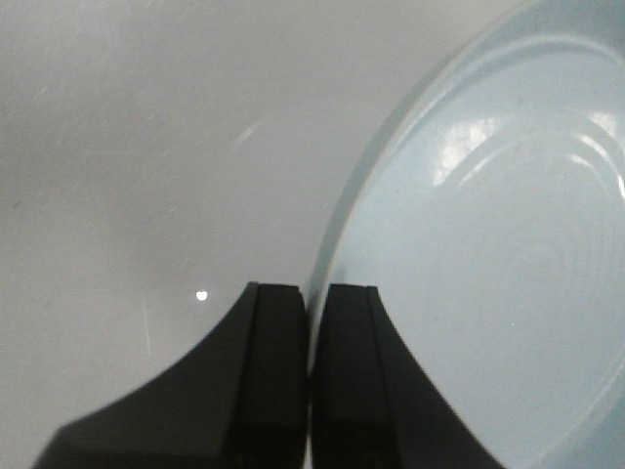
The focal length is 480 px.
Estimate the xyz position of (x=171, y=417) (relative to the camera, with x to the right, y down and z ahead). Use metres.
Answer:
(-0.020, 0.029, 0.068)

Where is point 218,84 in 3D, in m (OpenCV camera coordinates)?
(-0.040, -0.054, 0.201)

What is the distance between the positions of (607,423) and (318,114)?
17.5 cm

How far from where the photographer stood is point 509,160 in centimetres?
14.5

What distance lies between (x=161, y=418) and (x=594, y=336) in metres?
0.175

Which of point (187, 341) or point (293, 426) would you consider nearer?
point (293, 426)

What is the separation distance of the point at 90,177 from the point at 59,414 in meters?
0.096

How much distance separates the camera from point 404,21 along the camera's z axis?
226 millimetres

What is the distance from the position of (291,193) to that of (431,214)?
89mm

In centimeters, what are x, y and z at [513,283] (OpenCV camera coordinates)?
(6.6, 2.4, 16.0)

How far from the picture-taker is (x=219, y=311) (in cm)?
21.1

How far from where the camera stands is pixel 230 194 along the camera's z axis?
0.207 m

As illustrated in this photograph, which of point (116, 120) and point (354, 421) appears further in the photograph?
point (116, 120)

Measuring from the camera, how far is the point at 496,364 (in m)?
0.168

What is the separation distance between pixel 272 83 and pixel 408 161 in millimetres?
98

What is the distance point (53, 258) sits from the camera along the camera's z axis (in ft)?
0.614

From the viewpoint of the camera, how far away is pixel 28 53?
0.584 ft

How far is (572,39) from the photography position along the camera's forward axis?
0.141 meters

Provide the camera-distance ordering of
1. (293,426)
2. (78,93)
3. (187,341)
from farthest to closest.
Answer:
1. (187,341)
2. (78,93)
3. (293,426)

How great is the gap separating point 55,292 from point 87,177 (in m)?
0.047

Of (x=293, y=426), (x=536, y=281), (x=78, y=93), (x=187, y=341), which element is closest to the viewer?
(x=293, y=426)

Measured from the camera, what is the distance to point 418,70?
9.11 inches

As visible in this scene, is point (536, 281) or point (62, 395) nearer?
point (536, 281)
